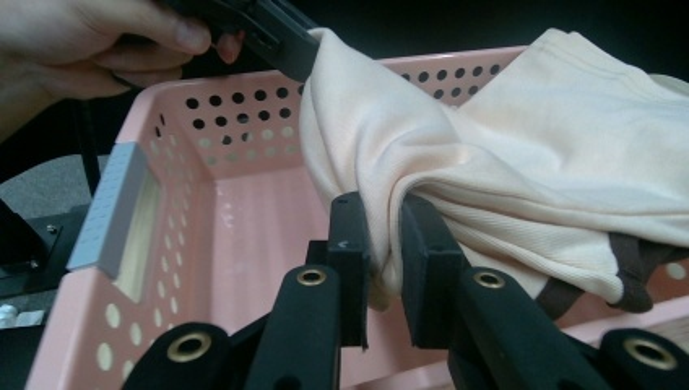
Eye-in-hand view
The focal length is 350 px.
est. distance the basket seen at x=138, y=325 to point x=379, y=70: 148 millimeters
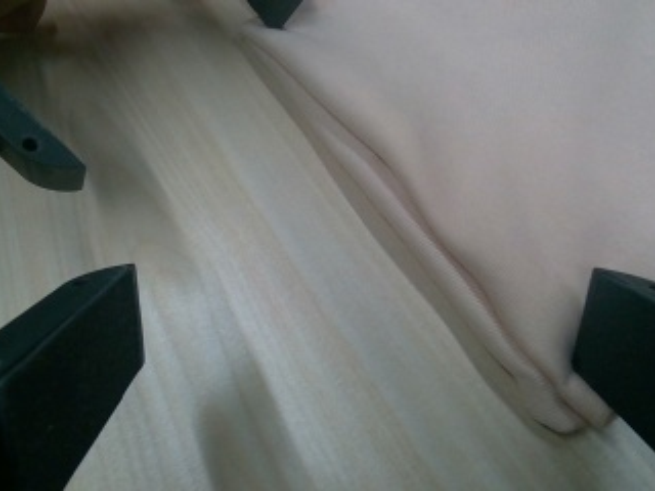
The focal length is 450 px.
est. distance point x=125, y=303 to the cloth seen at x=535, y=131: 119 millimeters
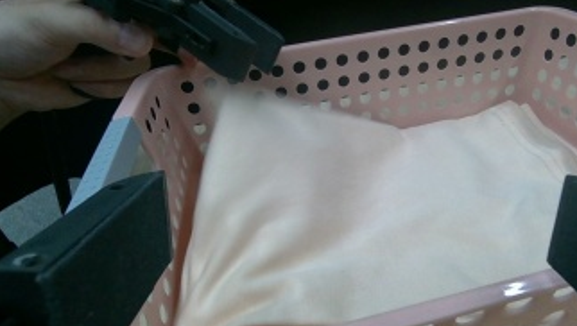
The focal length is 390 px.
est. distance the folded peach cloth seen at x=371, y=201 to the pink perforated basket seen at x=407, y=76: 100 millimeters
